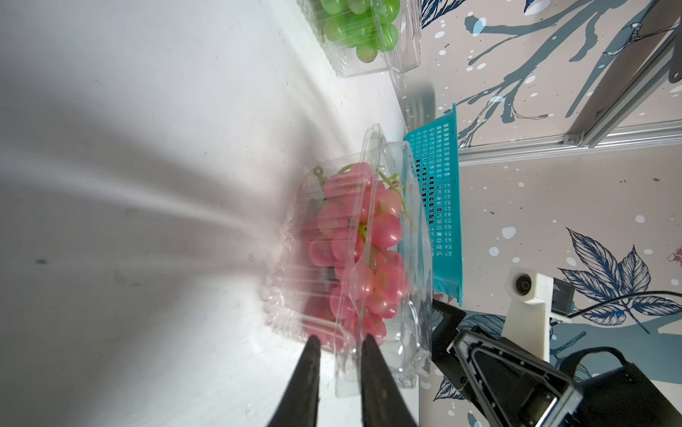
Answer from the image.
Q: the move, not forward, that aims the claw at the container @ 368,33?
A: 0.021 m to the right / 0.117 m up
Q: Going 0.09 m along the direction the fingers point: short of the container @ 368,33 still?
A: yes
